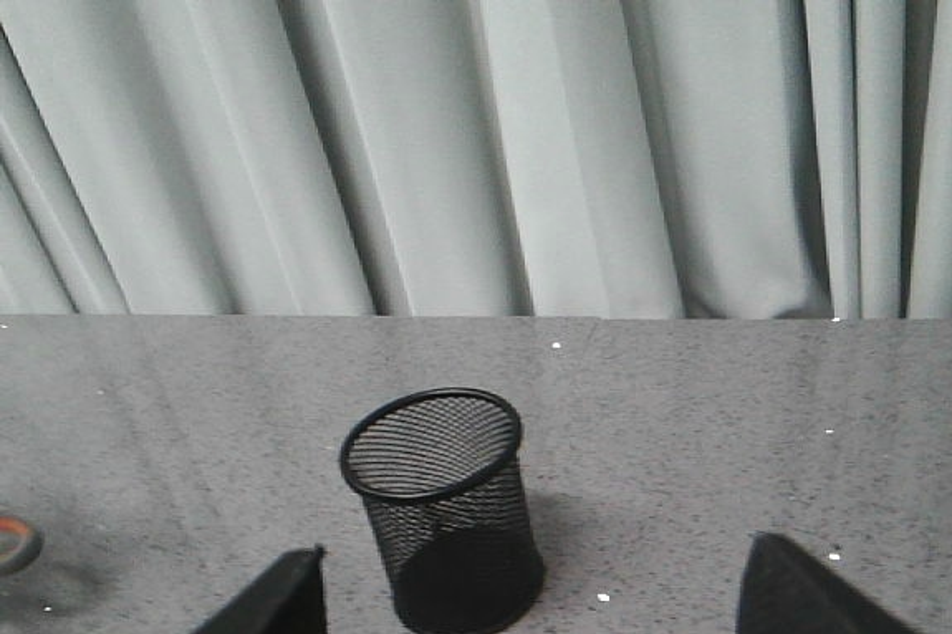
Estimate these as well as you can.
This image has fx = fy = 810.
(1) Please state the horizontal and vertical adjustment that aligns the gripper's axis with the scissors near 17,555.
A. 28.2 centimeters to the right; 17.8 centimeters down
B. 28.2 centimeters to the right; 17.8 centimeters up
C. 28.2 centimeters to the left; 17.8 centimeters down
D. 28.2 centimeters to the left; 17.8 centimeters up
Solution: C
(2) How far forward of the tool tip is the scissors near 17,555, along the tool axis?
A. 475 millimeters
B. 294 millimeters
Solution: B
